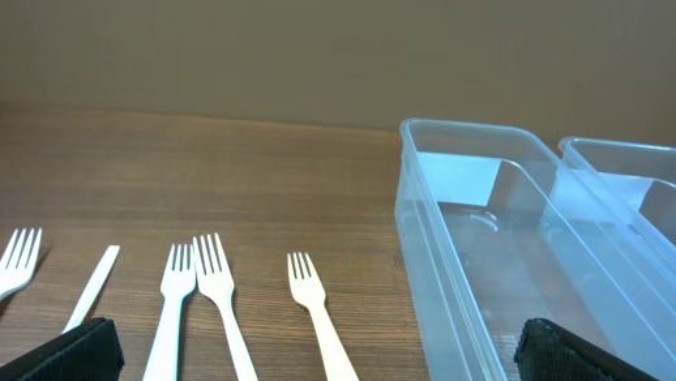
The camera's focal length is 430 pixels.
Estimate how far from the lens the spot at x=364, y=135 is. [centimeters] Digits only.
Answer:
61.0
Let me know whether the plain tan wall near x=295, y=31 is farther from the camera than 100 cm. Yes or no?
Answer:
no
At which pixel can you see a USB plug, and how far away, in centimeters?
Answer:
no USB plug in view
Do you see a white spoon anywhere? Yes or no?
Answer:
no
